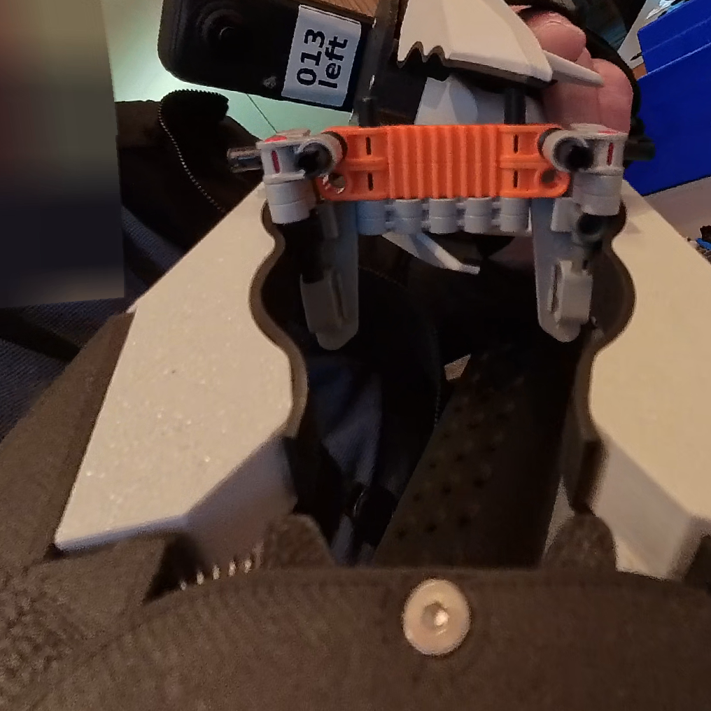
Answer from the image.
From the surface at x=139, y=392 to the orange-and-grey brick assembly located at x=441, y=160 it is 72 millimeters.
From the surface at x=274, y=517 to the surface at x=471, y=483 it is 240 millimeters.
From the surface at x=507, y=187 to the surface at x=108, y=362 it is 80 millimeters.
